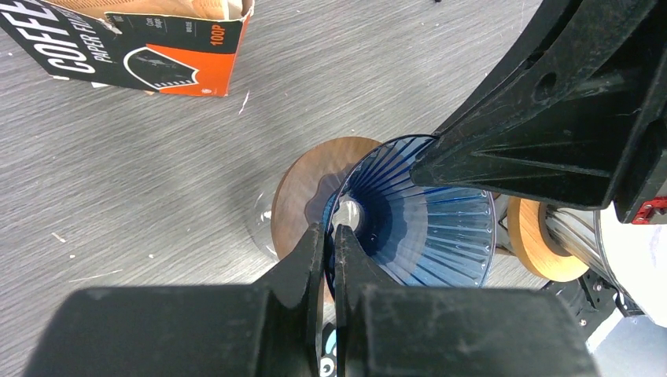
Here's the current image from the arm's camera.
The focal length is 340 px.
[request] Please say whether the box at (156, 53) lies to the right of the robot's hand.
[reply] No
[request] Depth reading at the box, in cm? No need to be exact.
[reply] 22 cm
